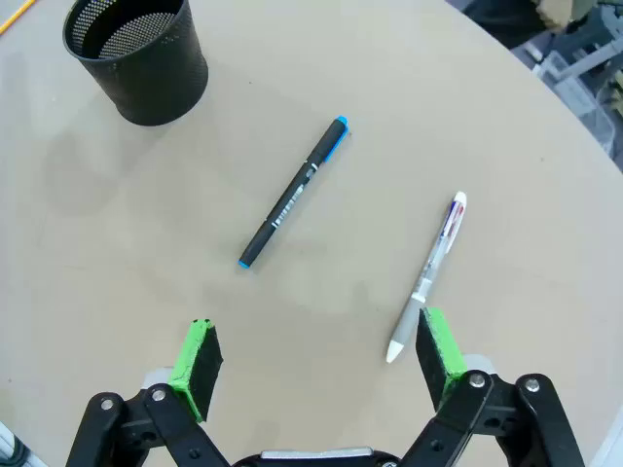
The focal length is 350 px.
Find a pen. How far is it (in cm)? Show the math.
Position in the image: (334, 135)
Endpoints: (242, 267), (345, 119)
Apparent size = √((345 − 242)² + (267 − 119)²) = 180 px
Physical size ≈ 13.1 cm
Depth = focal length × physical size ÷ apparent size = 350 × 13.1 ÷ 180 = 25.5 cm
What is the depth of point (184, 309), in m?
0.232
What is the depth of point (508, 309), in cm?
26.9
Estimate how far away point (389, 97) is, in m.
0.269
